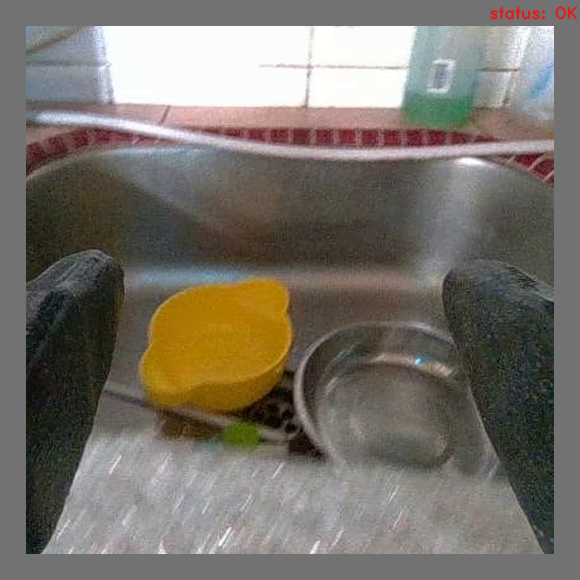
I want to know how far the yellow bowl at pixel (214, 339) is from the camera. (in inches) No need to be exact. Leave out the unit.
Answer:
14
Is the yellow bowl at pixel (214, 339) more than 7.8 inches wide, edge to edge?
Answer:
no
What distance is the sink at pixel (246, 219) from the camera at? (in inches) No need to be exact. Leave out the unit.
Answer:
17
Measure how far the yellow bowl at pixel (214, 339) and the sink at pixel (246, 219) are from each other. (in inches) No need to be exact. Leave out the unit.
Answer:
5
